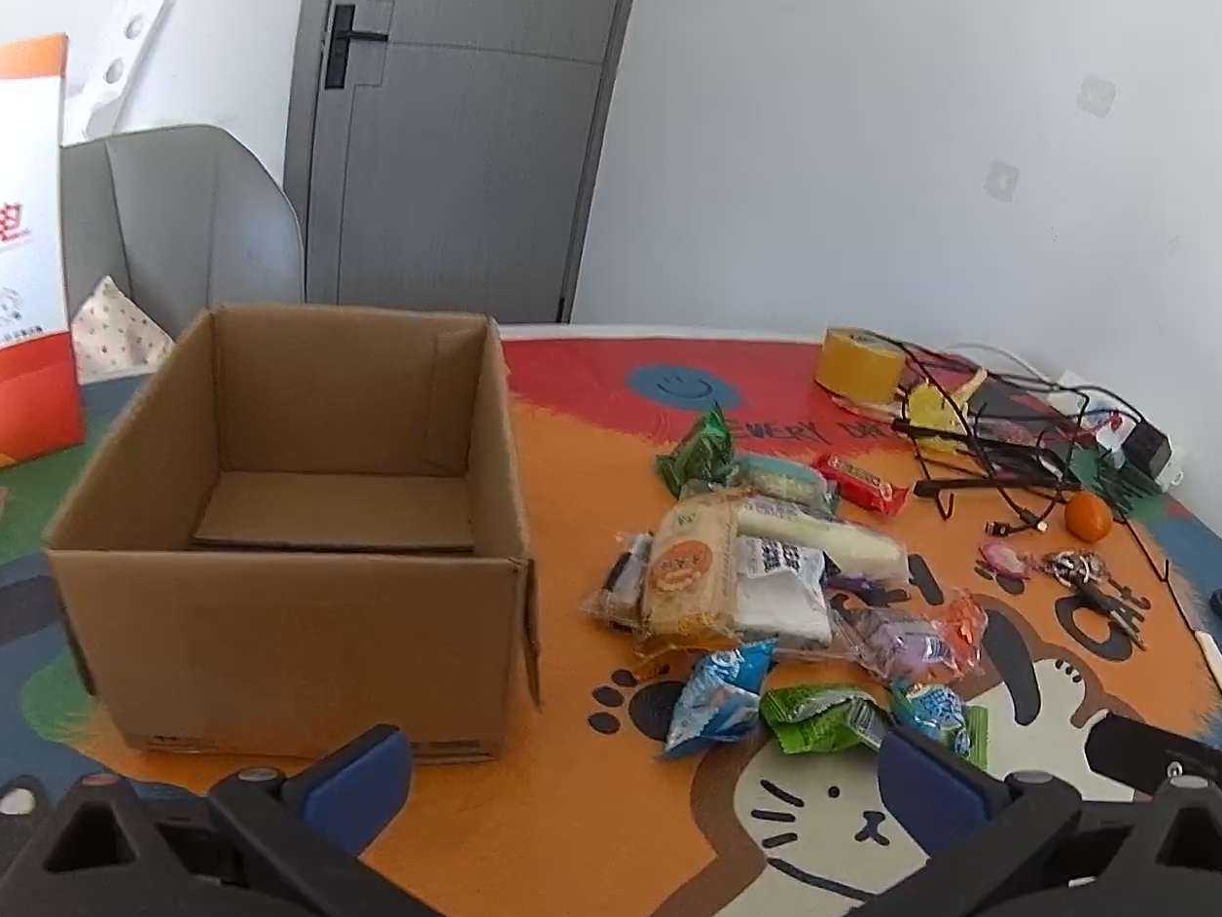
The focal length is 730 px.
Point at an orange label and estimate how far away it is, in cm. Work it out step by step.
Location: (679, 568)
Endpoints: (656, 589), (706, 544)
Size in pixels = √((706 − 656)² + (589 − 544)²) = 67 px
Actual size ≈ 3.0 cm
Depth = focal length × actual size ÷ size in pixels = 730 × 3.0 ÷ 67 = 32.7 cm
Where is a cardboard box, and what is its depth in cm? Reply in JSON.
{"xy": [343, 577], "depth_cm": 18.9}
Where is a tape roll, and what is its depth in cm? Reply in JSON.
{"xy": [857, 366], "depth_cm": 62.2}
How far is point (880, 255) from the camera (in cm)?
106.8
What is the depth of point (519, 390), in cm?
51.8
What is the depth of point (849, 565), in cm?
38.3
